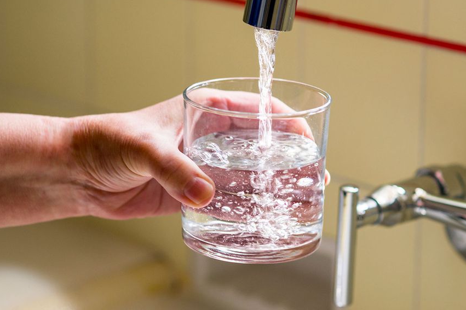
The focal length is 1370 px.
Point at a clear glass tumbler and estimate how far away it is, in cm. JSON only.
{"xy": [254, 172], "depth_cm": 71.9}
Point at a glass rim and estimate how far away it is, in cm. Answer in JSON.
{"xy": [257, 115], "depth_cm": 71.2}
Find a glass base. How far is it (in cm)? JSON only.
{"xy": [251, 252], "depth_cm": 73.6}
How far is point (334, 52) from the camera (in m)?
1.097
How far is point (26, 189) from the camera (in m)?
0.897
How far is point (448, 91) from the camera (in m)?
1.024
